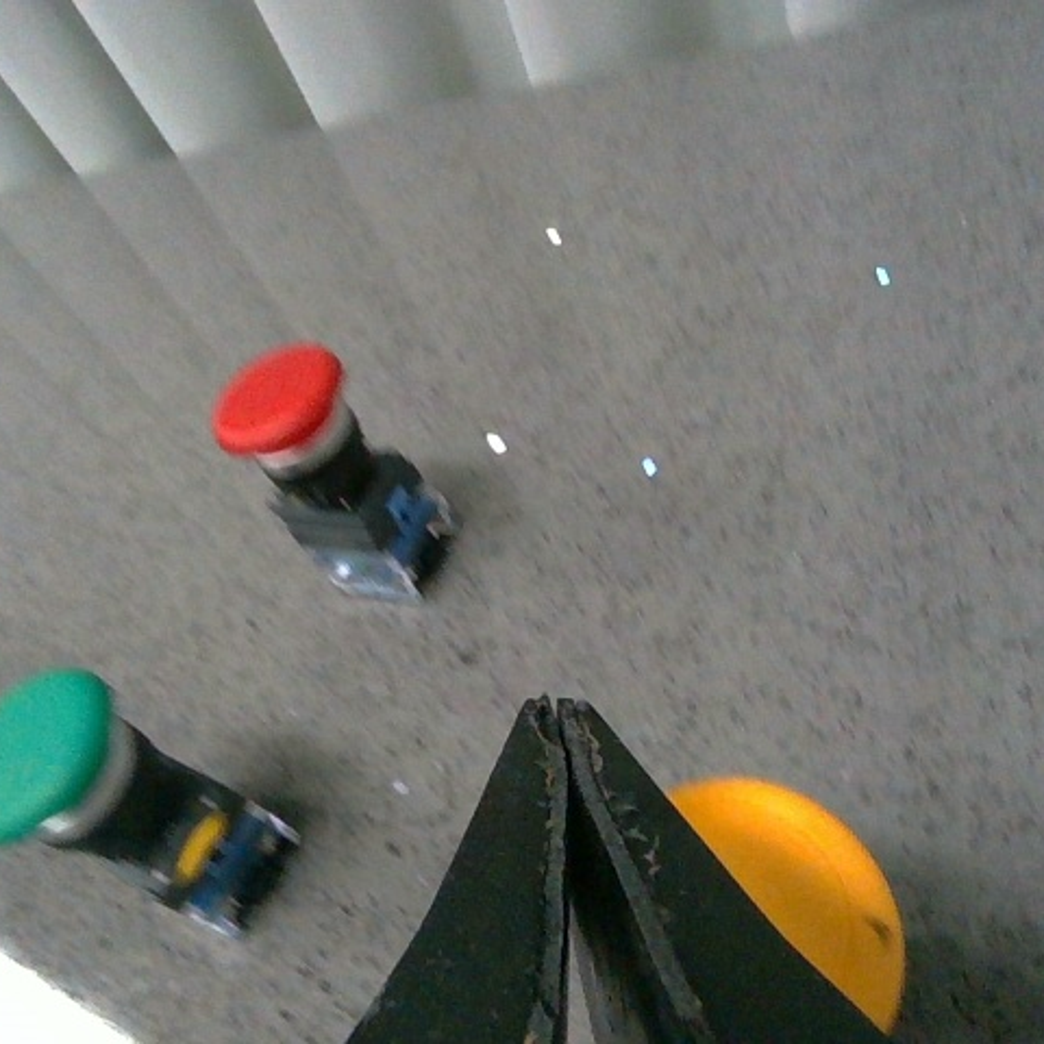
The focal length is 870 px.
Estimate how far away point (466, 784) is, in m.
0.217
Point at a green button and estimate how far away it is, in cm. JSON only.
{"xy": [31, 760], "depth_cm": 17.2}
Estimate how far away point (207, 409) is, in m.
0.375
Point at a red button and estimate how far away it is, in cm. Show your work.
Location: (277, 401)
Edges: (227, 451), (329, 350)
Span in pixels = √((329 − 227)² + (451 − 350)²) = 144 px
True span ≈ 3.7 cm
Depth = focal length × true span ÷ span in pixels = 870 × 3.7 ÷ 144 = 22.4 cm
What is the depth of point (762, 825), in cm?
11.1
